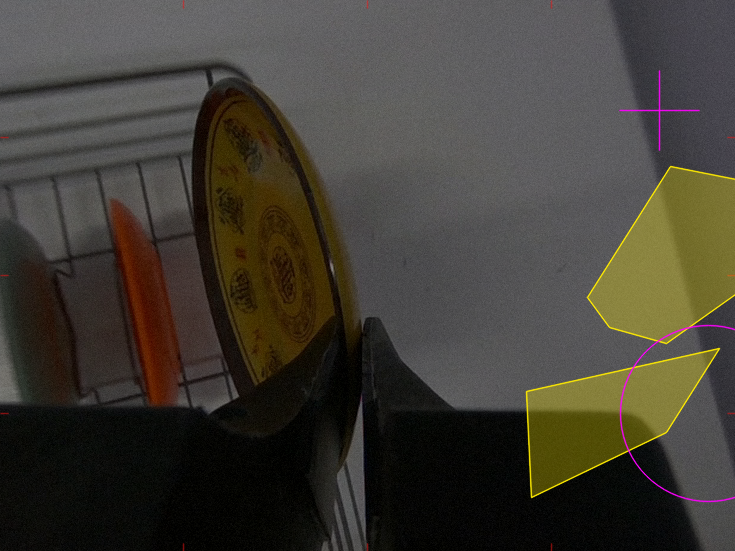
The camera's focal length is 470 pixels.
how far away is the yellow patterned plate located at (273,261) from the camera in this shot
About 20.6 centimetres
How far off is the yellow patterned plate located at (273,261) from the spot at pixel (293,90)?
About 24.6 centimetres
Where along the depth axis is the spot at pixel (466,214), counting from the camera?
About 41.8 centimetres
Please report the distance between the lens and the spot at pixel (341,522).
About 10.1 centimetres
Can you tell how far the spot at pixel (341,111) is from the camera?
About 40.4 centimetres
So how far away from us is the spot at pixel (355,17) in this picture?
About 41.2 centimetres
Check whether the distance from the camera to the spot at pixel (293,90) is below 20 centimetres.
Nope
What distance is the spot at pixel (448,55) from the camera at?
About 42.4 centimetres
